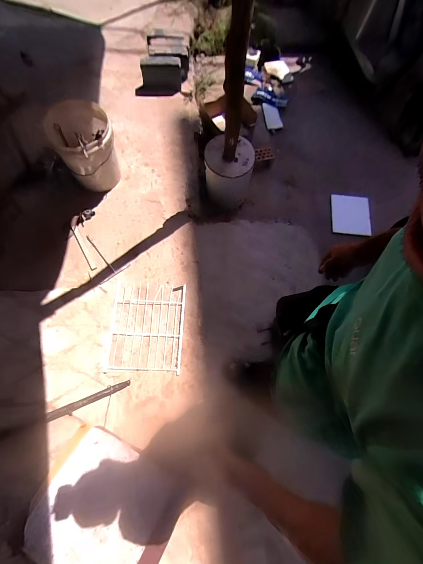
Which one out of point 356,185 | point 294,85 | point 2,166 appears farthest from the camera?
point 294,85

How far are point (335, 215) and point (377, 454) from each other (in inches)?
76.85

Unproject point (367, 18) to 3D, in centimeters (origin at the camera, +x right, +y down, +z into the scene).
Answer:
(107.3, -181.3, 178.3)

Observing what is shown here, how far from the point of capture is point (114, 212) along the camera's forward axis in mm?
1533

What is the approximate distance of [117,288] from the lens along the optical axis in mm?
1409

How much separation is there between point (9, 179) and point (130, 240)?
26.65 inches

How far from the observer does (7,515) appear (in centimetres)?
99.2

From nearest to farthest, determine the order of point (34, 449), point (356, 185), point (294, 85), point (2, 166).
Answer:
point (34, 449)
point (2, 166)
point (356, 185)
point (294, 85)

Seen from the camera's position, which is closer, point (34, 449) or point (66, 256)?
point (34, 449)

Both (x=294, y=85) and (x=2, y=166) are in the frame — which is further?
(x=294, y=85)

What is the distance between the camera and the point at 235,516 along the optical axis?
3.872 feet

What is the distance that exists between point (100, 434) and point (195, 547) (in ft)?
2.073

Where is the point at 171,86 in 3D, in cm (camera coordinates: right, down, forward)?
(-36.1, -177.1, 235.1)

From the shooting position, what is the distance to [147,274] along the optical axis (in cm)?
145.1

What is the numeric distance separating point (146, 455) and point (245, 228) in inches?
52.42

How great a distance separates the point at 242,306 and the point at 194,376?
46.7 centimetres

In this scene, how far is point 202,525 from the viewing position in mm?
1130

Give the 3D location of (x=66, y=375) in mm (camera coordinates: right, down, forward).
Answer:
(-680, 437, 1218)

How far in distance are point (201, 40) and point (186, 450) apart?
2.953 meters

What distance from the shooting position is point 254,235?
5.562 feet

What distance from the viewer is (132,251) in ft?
4.874

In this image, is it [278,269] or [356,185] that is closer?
[278,269]

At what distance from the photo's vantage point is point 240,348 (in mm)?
1407
